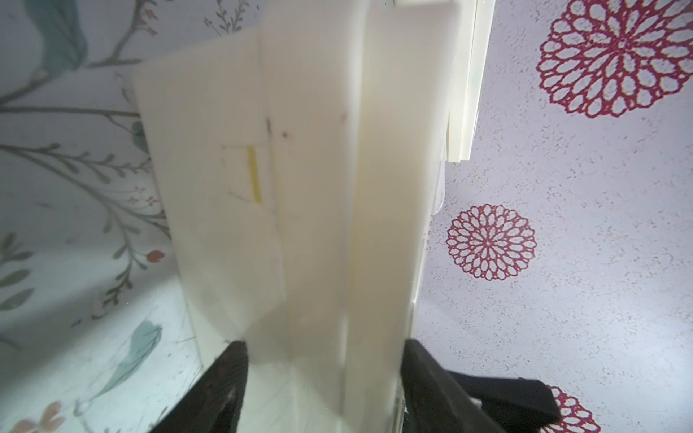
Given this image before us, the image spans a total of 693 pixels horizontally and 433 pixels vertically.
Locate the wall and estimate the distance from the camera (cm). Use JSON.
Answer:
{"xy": [600, 281], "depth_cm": 47.5}

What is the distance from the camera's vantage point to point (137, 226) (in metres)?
0.094

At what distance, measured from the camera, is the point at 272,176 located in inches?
2.52

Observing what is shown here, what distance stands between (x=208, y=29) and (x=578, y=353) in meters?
0.791

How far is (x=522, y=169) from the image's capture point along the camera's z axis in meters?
0.509

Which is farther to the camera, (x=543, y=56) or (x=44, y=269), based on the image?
(x=543, y=56)

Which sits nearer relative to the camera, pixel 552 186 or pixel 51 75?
pixel 51 75

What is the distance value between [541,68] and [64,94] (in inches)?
26.31

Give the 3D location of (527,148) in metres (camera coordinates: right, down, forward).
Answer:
(0.409, -0.127, 0.499)

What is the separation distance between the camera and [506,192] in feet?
1.733

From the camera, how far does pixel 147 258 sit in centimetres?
9.9

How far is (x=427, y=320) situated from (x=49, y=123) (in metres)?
0.758

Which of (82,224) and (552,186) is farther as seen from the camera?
(552,186)

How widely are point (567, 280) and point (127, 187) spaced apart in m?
0.715

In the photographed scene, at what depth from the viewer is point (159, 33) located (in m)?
0.091

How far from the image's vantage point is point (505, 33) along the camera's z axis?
48.3 cm

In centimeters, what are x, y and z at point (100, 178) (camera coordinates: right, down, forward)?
(-7.8, -1.2, 8.2)

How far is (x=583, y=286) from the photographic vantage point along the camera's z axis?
0.490 metres
